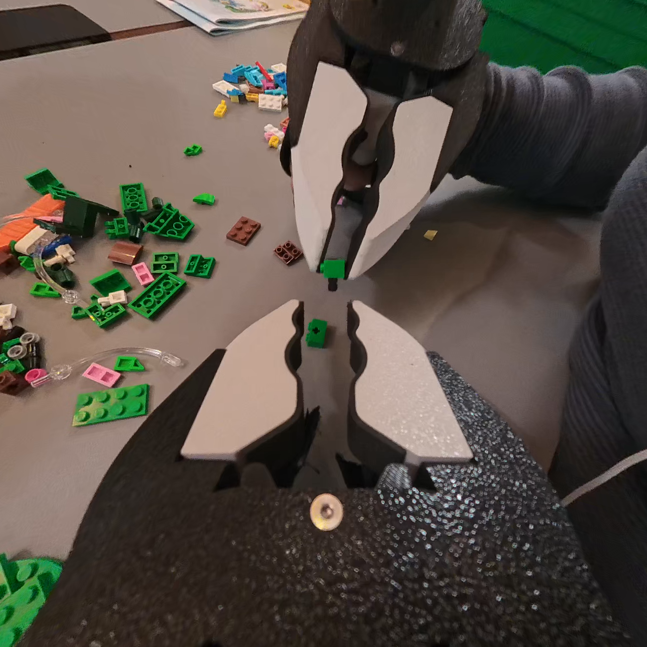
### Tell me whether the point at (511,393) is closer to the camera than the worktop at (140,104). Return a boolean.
true

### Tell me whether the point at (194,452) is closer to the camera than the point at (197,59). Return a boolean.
true

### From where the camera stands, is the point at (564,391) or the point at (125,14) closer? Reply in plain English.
For the point at (564,391) versus the point at (125,14), closer to the camera is the point at (564,391).

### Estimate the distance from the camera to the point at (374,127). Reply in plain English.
The range from the camera to the point at (374,127) is 151 millimetres.

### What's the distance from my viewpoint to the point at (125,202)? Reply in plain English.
Looking through the camera, the point at (125,202) is about 205 millimetres away.

